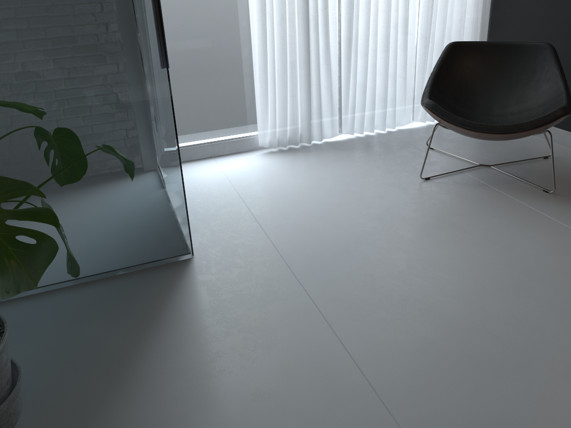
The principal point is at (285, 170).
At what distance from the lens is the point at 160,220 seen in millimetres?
2070

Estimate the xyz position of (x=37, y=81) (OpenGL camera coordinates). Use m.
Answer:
(-0.87, 0.31, -1.73)

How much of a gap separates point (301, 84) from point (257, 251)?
58.9 inches

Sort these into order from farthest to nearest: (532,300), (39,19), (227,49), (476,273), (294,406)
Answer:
(227,49) > (476,273) > (532,300) > (39,19) > (294,406)

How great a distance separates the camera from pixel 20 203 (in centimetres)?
137

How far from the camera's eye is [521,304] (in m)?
1.79

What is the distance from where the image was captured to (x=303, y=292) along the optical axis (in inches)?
75.1

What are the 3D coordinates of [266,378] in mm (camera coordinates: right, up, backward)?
(-59, -643, -1518)

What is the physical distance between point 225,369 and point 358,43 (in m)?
2.42

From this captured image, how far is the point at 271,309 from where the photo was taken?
1827 millimetres

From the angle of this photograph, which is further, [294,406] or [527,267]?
[527,267]

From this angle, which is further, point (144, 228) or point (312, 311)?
point (144, 228)

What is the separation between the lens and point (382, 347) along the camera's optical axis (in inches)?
63.7

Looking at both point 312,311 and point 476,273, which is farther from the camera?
point 476,273

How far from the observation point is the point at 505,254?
6.85 ft

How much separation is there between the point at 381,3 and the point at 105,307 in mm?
2583

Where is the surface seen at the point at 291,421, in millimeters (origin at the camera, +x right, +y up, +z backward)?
(18, -700, -1370)

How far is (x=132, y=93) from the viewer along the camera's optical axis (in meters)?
1.86

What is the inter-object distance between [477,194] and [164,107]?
169 cm

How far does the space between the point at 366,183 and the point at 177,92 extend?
1.34m

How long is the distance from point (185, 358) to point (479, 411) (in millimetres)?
904

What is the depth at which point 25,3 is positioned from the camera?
1.64 meters

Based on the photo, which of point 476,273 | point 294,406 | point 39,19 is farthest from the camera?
point 476,273
